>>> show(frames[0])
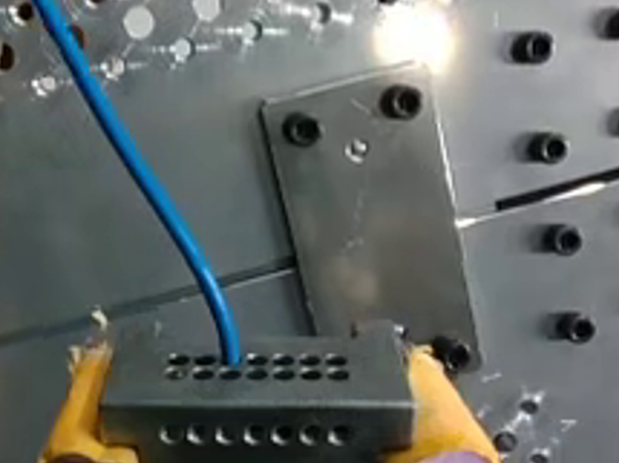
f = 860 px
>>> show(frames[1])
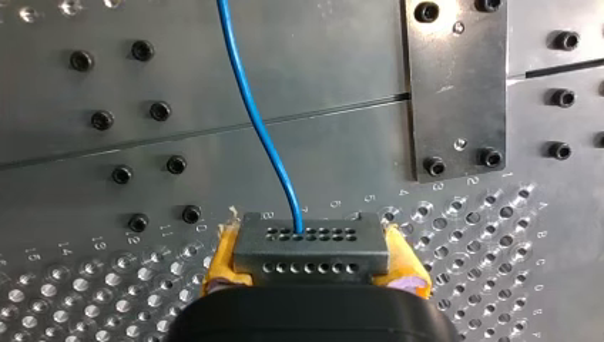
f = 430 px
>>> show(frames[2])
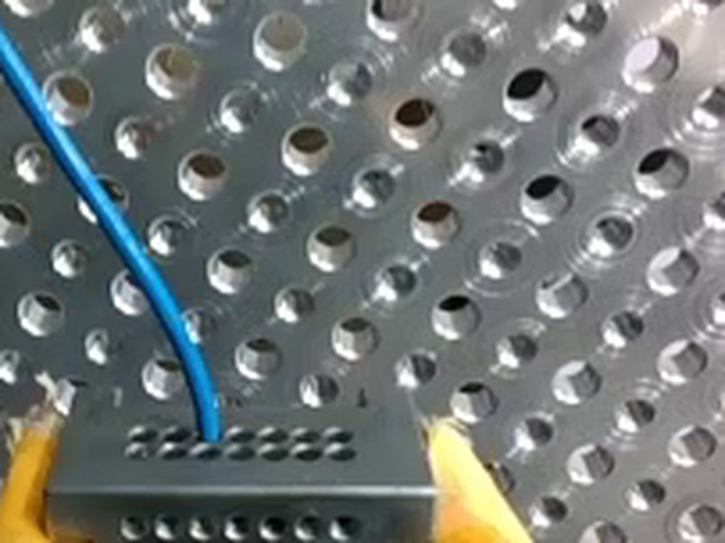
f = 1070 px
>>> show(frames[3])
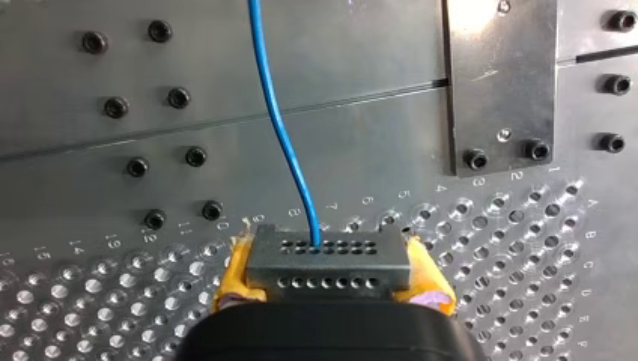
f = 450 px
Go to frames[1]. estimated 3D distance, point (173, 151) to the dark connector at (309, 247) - 14.5 cm.
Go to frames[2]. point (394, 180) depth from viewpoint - 20.3 cm.
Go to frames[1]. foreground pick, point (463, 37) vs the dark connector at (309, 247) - The dark connector at (309, 247).
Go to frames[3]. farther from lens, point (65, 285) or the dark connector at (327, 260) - Point (65, 285).
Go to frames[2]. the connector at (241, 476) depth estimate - 11.3 cm.
